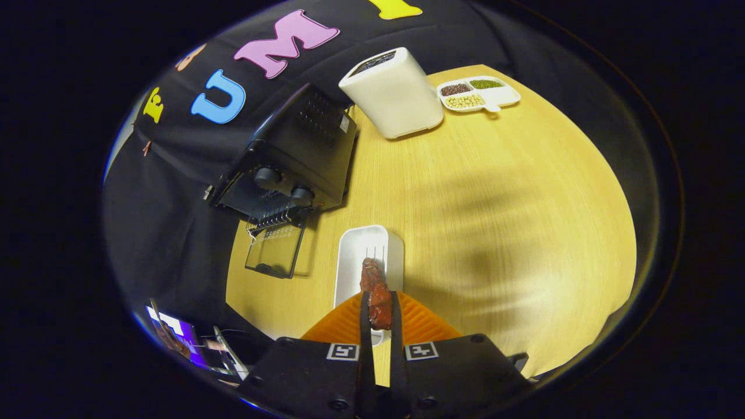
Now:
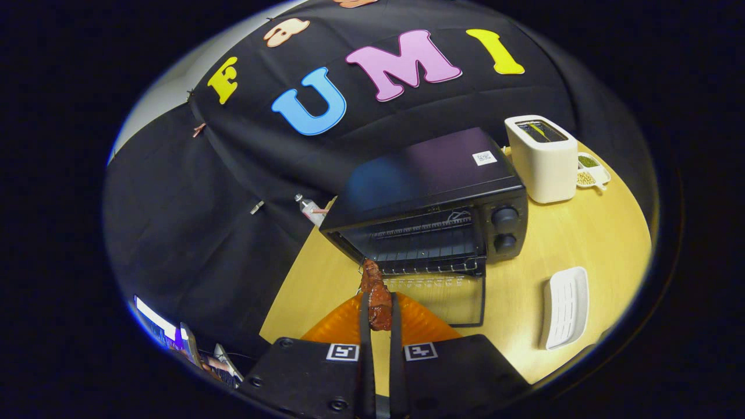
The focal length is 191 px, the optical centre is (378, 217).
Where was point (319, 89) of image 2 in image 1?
[221, 86]
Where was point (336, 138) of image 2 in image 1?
[247, 117]
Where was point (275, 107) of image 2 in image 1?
[193, 111]
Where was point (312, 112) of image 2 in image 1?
[221, 105]
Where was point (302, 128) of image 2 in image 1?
[218, 119]
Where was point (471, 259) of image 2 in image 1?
[301, 211]
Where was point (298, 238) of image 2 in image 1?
hidden
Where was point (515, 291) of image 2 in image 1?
[339, 243]
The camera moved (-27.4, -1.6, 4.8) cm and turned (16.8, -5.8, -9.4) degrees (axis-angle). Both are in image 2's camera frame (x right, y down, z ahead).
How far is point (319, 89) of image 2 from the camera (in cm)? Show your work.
In image 1: (221, 86)
Lens distortion: too large to triangulate
Estimated depth ≈ 54.1 cm
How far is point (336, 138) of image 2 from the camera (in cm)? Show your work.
In image 1: (247, 117)
Lens distortion: too large to triangulate
Estimated depth ≈ 69.8 cm
